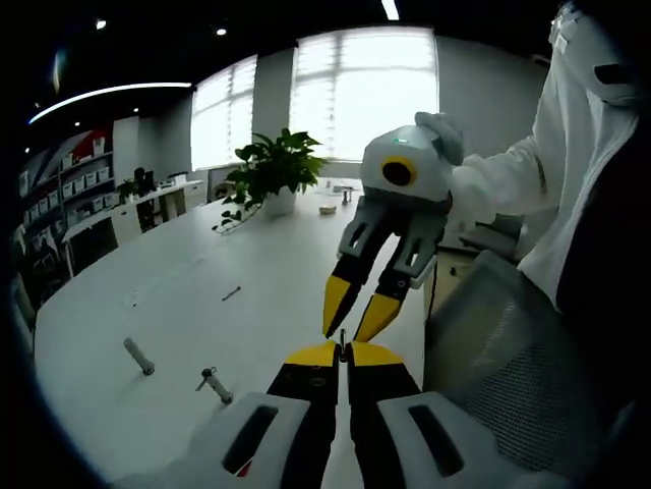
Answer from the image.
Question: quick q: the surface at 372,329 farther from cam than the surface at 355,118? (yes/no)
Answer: no

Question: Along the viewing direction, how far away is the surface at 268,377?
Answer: approx. 23.9 centimetres

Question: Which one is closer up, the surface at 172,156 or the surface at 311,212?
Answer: the surface at 311,212

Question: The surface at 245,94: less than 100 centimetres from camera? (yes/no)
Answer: no

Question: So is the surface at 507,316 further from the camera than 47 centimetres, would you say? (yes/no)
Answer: no

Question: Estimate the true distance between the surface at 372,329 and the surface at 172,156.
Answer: approx. 527.3 centimetres

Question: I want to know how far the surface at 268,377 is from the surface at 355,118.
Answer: approx. 252.7 centimetres

